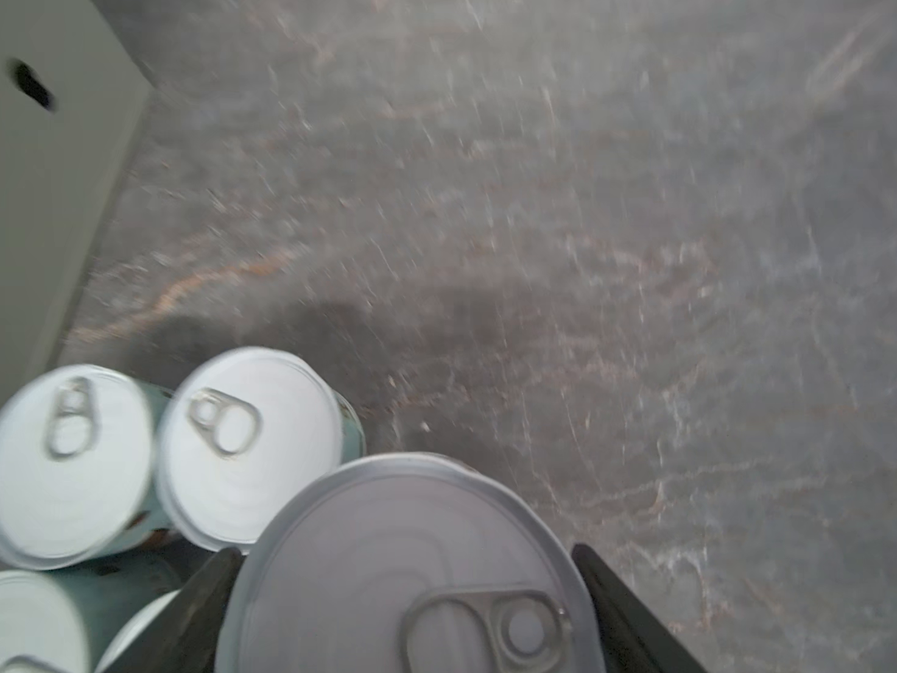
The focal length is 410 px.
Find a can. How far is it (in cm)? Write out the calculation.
Location: (399, 627)
Endpoints: (232, 588), (587, 588)
Size in pixels = 587 - 232 = 355 px
True size ≈ 7.1 cm
Distance from the camera = focal length * true size / size in pixels = 410 * 7.1 / 355 = 8.2 cm
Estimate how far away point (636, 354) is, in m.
0.226
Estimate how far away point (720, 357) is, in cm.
22.2
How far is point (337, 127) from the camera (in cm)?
28.6
